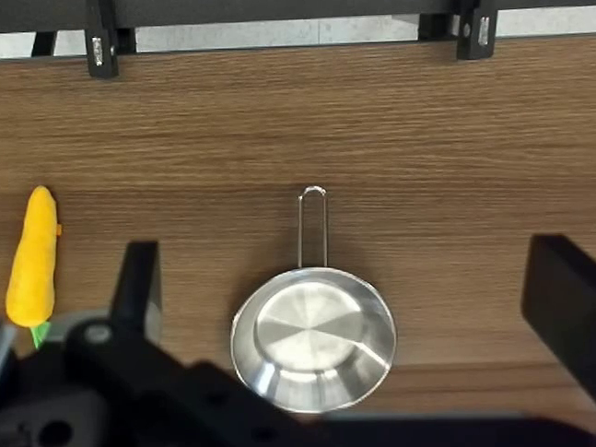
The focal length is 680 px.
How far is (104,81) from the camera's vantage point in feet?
1.625

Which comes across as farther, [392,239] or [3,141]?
[392,239]

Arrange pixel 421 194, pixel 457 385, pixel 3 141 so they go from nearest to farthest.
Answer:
pixel 3 141
pixel 421 194
pixel 457 385

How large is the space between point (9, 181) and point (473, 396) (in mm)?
447

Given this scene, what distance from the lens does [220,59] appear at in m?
0.496

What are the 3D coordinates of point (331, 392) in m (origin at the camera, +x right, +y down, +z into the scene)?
(0.027, 0.144, 0.592)

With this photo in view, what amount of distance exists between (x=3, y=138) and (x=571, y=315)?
46.7cm

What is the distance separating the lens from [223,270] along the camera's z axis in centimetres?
57.3

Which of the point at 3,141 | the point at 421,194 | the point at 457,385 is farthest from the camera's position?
the point at 457,385

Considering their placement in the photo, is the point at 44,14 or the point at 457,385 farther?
the point at 457,385

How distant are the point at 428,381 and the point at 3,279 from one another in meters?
0.385

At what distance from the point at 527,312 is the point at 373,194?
1.270ft

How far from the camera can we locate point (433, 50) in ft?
1.655

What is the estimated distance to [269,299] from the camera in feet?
1.860

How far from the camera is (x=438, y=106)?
524 millimetres

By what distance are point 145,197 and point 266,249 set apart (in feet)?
0.362

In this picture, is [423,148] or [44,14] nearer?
[44,14]

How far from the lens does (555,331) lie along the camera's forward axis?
0.157 metres

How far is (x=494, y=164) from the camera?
55.1 cm

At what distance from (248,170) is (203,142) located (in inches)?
1.69

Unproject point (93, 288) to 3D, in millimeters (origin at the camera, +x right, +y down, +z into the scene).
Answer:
(-176, 56, 570)

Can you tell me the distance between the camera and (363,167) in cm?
54.3

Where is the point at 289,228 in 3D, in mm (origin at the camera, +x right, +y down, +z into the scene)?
(-8, 4, 562)
